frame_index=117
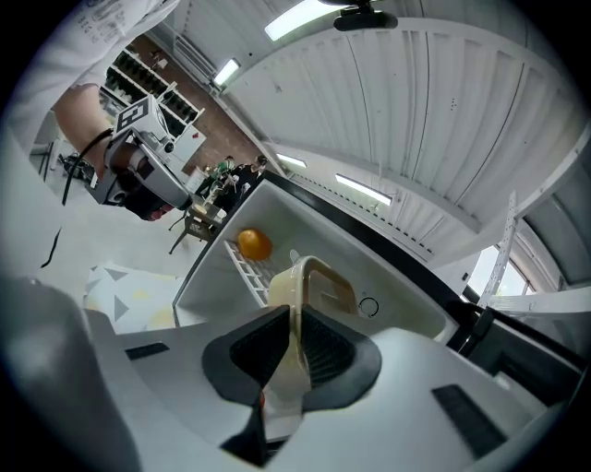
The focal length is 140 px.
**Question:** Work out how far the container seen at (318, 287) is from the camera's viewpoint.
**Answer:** 0.13 m

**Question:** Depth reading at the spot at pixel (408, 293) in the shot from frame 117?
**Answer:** 0.13 m

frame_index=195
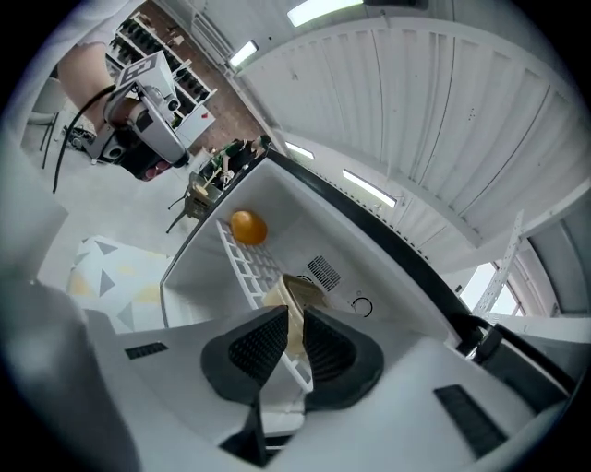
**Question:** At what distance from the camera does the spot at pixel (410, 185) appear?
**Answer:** 1.68 m

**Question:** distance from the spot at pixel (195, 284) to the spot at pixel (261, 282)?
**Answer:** 0.25 m

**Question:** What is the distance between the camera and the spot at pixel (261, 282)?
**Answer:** 0.23 m

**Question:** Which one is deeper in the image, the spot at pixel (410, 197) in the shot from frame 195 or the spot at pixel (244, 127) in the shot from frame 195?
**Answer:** the spot at pixel (244, 127) in the shot from frame 195

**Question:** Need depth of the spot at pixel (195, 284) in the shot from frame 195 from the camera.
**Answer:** 0.33 m

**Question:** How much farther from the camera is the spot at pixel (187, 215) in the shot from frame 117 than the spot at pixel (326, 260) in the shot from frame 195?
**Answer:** 1.26 m

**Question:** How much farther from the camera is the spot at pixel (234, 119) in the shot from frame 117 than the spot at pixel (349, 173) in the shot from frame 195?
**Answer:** 0.73 m

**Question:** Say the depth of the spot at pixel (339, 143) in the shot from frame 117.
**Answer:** 2.25 m

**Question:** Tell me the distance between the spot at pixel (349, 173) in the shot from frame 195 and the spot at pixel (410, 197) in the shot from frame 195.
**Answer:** 1.19 m

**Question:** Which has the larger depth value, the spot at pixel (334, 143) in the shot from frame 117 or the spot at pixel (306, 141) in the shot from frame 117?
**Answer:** the spot at pixel (306, 141) in the shot from frame 117

